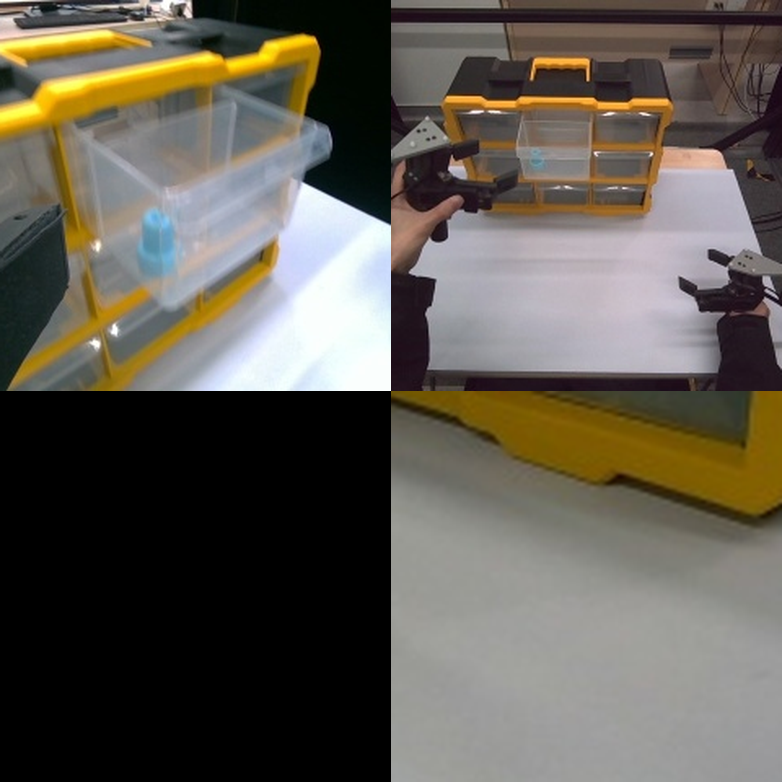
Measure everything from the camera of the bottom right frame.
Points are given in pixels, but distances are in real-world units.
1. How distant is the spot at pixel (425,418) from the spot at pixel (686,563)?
approx 17.2 cm
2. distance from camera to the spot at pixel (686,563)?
It's roughly 27.1 cm from the lens.
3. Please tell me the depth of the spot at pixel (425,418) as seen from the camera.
38.0 cm or so.
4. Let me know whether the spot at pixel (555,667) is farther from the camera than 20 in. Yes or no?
no
